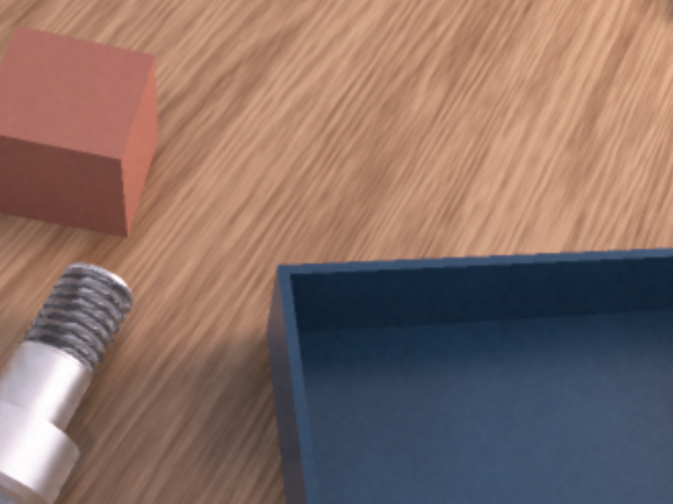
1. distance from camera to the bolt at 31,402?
224 mm
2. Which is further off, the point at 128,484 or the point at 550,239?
the point at 550,239
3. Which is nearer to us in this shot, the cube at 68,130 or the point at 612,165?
the cube at 68,130
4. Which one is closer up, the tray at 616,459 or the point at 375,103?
the tray at 616,459
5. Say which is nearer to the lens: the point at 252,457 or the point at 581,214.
the point at 252,457
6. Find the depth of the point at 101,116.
255 mm
